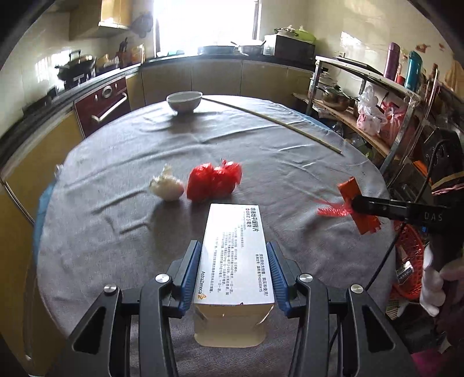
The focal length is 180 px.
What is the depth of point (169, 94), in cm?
126.8
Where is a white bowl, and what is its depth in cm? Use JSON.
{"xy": [184, 101], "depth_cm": 45.7}
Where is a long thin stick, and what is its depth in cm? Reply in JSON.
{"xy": [272, 122], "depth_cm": 49.4}
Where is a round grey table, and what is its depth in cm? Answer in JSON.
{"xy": [115, 203], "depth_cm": 25.6}
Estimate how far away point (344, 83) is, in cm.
106.1
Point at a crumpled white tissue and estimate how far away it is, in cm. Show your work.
Pixel: (166, 187)
Endpoints: (157, 175), (180, 197)
Size in the image = sqrt((180 - 157)^2 + (197 - 175)^2) = 32 px
Actual size ≈ 4.6 cm
Distance = focal length * actual size / size in the image = 180 * 4.6 / 32 = 25.9 cm
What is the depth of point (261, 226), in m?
0.136
